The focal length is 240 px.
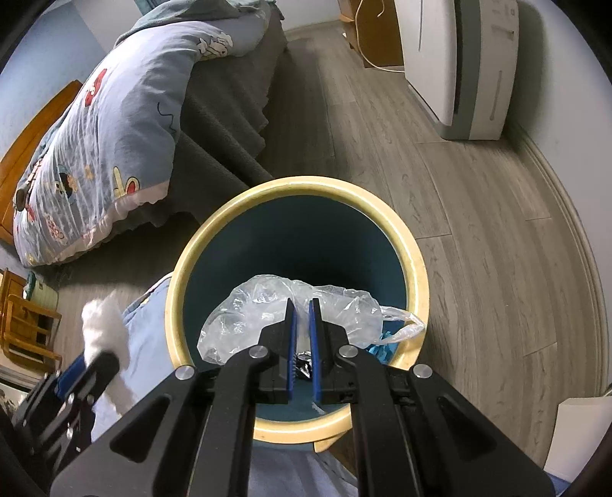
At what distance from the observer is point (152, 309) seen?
0.263 meters

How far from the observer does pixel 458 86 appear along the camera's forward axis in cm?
38.7

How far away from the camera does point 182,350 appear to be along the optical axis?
20.4 cm

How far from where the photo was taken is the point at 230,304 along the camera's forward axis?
0.139 metres

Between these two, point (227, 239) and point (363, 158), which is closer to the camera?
point (227, 239)

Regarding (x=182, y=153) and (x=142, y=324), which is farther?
(x=182, y=153)

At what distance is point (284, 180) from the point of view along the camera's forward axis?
25.5 centimetres

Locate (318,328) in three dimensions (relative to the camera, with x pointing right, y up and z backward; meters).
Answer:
(0.006, -0.032, -0.093)

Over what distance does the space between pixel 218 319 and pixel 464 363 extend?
42.9cm

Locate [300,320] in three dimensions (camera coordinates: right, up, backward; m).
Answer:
(-0.001, -0.037, -0.122)

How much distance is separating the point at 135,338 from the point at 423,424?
13.75 inches

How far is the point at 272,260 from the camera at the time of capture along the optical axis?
33.8 cm

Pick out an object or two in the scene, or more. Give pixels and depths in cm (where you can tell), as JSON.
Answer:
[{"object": "clear plastic bag", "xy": [267, 309]}, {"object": "yellow-rimmed bin", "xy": [406, 244], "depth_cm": 18.4}]

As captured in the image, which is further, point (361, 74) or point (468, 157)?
point (361, 74)

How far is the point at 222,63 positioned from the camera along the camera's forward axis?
364 millimetres

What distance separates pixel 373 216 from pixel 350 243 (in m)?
0.078

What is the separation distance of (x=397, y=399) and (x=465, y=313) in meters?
0.416

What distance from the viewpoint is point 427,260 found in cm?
43.1
